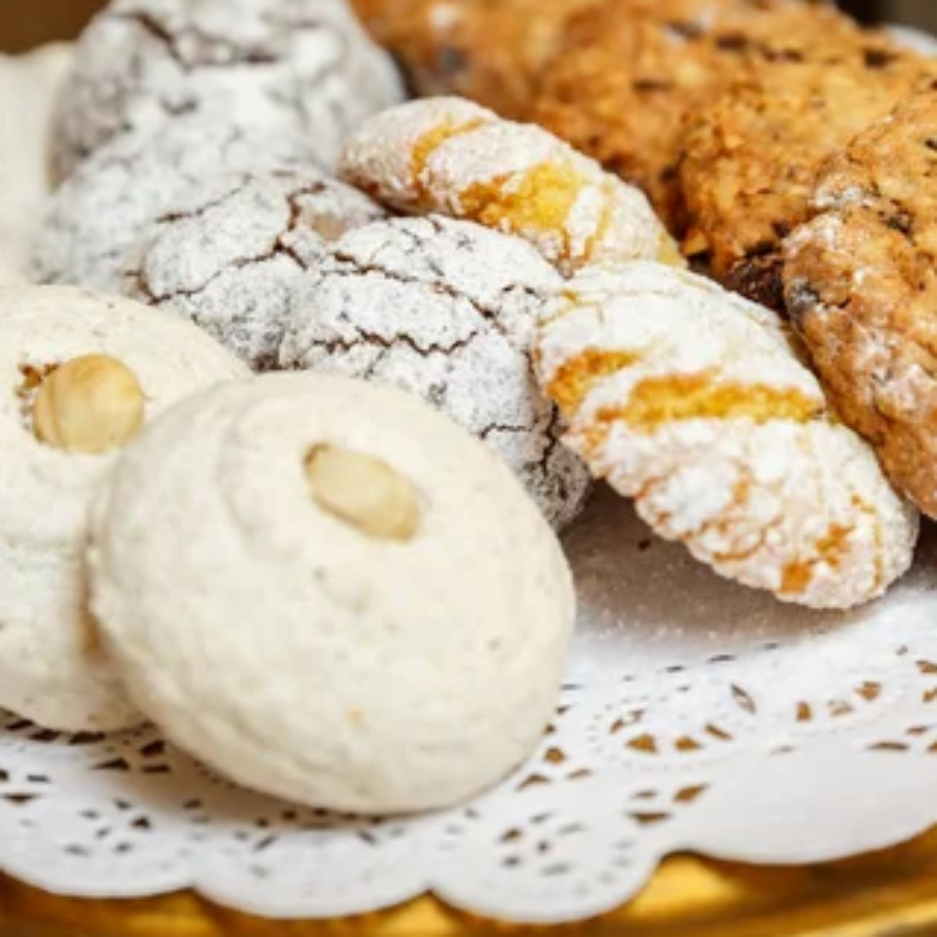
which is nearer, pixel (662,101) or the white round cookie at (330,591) white round cookie at (330,591)
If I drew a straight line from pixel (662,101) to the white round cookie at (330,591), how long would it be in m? 0.151
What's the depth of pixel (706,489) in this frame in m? 0.374
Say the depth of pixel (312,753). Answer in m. 0.343
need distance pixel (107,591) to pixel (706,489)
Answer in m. 0.080
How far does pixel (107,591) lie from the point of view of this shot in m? 0.349
